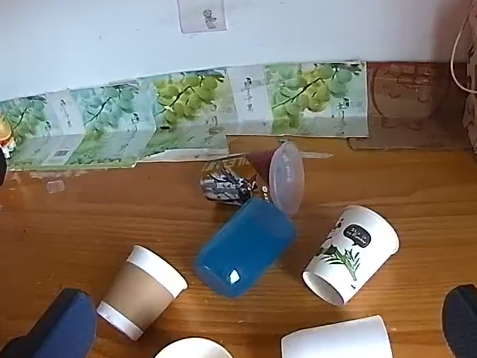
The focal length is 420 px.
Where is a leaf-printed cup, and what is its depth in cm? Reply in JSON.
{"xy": [350, 254], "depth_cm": 38.5}
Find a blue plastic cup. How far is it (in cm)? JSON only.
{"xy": [243, 246], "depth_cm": 41.7}
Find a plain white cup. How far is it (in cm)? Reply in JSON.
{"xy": [337, 355], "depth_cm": 30.9}
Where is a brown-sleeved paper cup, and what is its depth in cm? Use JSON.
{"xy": [140, 292], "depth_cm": 38.4}
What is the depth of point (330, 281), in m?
0.374
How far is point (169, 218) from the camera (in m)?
0.538
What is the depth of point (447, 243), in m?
0.444
